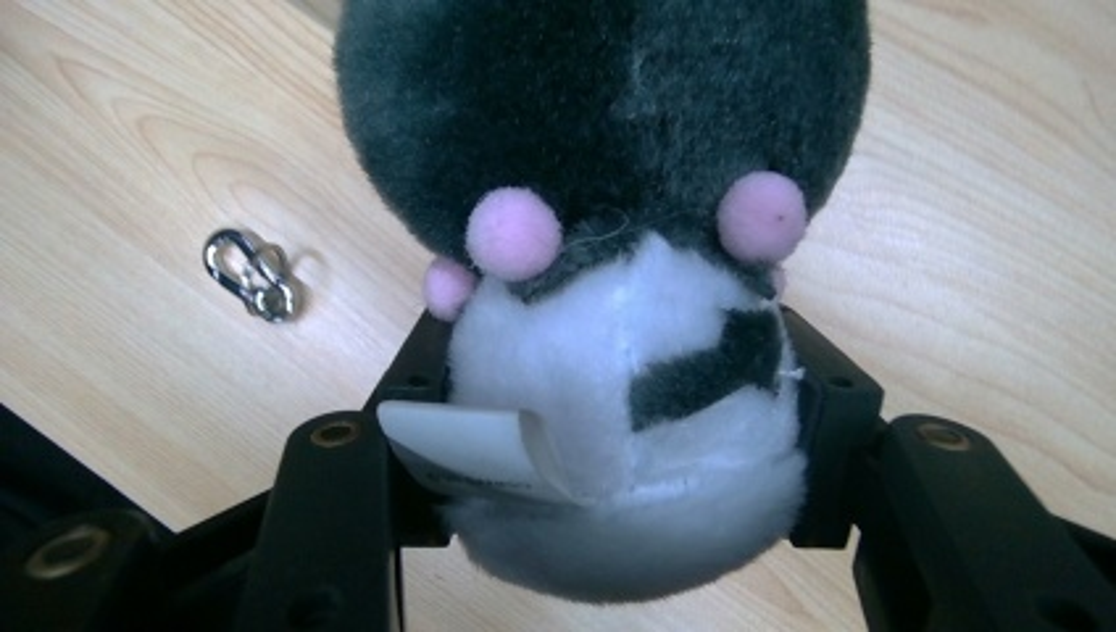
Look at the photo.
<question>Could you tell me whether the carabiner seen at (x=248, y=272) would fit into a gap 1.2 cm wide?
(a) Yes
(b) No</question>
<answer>b</answer>
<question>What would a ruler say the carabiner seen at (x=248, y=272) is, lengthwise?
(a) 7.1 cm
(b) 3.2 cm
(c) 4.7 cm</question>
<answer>c</answer>
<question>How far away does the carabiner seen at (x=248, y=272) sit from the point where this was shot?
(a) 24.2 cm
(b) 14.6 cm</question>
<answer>a</answer>
